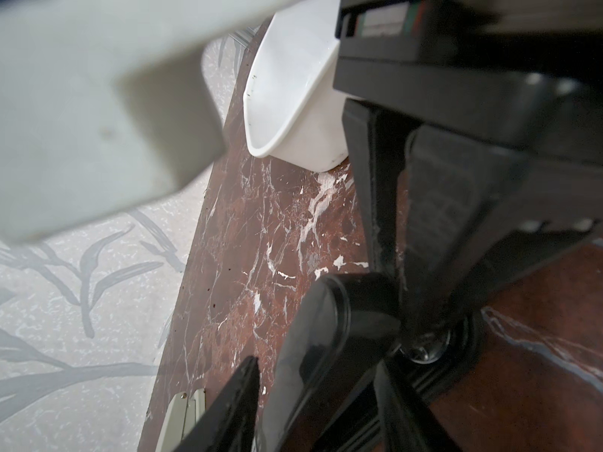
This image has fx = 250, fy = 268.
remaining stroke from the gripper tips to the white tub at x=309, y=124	12.0 cm
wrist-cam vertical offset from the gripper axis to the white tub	up by 6.7 cm
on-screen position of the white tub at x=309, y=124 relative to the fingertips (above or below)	above
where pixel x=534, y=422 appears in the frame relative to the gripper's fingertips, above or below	below
